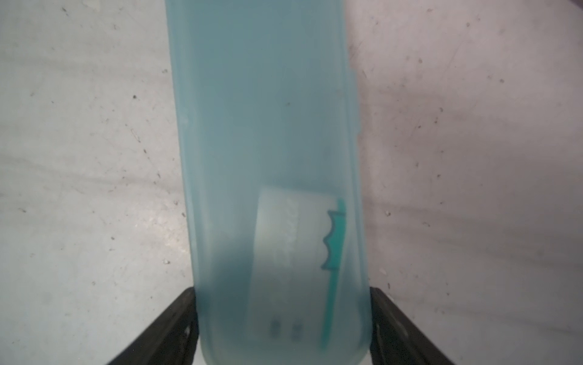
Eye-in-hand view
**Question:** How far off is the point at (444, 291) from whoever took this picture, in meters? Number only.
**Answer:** 0.102

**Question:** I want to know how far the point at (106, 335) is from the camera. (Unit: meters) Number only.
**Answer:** 0.100

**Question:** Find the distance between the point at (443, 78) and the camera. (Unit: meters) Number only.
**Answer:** 0.101

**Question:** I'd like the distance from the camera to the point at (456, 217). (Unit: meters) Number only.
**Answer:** 0.102

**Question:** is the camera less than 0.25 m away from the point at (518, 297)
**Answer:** Yes

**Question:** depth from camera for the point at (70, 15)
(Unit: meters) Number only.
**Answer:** 0.097

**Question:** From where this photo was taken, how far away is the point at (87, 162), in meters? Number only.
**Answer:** 0.098

